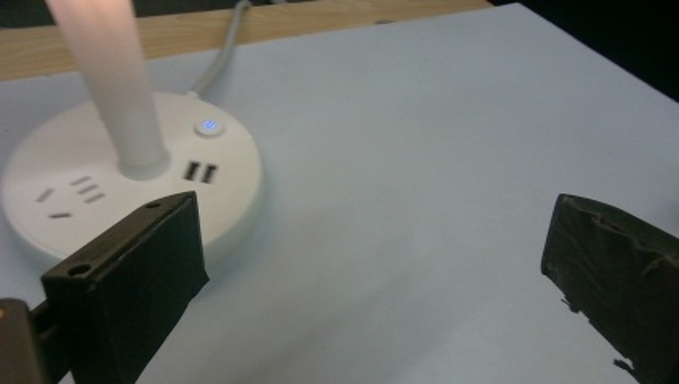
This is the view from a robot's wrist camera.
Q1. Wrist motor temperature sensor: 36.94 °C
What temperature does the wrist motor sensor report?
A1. 36.94 °C

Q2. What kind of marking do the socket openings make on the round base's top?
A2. Short dark slots

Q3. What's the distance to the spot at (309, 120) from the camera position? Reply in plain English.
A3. The spot at (309, 120) has a depth from the camera of 0.265m.

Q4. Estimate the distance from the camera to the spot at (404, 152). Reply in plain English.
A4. Along the camera's viewing axis, the spot at (404, 152) is 0.266m out.

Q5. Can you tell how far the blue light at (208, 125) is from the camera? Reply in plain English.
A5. The distance between the lens and the blue light at (208, 125) is 0.197m.

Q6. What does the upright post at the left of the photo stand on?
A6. A round base

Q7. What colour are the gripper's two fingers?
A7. Black

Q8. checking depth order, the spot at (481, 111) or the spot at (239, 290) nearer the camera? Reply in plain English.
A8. Out of the spot at (481, 111) and the spot at (239, 290), closest to the camera is the spot at (239, 290).

